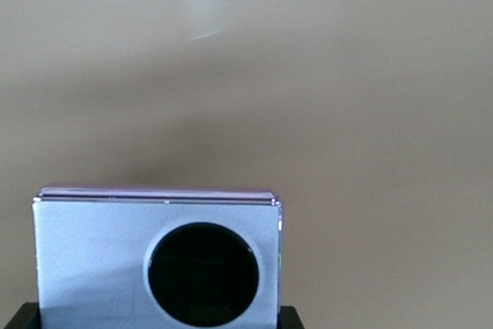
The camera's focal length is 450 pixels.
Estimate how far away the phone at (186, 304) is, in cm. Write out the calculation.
True span ≈ 7.1 cm
Edge pixels: (39, 304), (279, 304)
Span in pixels = 279 − 39 = 240 px
Distance from the camera = focal length × true span / span in pixels = 450 × 7.1 / 240 = 13.3 cm
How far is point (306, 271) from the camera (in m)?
0.387
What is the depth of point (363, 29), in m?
0.330
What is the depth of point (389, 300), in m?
0.401
